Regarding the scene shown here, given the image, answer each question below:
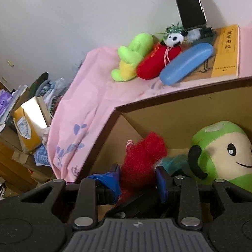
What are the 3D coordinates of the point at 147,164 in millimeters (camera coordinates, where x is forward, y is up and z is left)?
(136, -29, -16)

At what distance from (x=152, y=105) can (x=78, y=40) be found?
710 millimetres

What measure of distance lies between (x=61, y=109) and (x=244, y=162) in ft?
2.074

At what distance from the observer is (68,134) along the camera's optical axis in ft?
2.030

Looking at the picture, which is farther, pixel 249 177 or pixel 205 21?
pixel 205 21

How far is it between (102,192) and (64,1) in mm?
797

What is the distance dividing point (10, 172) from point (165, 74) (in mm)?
2417

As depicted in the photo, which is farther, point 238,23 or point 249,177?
point 238,23

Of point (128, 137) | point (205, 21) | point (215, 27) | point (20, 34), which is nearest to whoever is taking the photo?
point (128, 137)

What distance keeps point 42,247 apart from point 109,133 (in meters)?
0.211

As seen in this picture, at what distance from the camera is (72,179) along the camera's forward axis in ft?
1.580

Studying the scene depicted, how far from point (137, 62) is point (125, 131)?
0.327 m

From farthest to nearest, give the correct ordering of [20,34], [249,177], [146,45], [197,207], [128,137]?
[20,34], [146,45], [128,137], [249,177], [197,207]

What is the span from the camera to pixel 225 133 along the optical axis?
166 mm

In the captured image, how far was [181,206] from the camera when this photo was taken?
66 millimetres

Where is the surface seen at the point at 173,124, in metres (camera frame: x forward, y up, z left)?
(0.242, 0.003, -0.064)

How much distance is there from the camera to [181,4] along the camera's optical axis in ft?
1.309

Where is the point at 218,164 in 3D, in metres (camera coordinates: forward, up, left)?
(0.154, -0.037, -0.087)

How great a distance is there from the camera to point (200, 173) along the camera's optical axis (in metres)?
0.158

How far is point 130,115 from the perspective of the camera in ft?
0.866

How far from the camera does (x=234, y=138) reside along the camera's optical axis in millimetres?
160

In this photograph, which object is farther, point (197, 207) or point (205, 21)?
point (205, 21)

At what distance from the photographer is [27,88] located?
1.016 metres
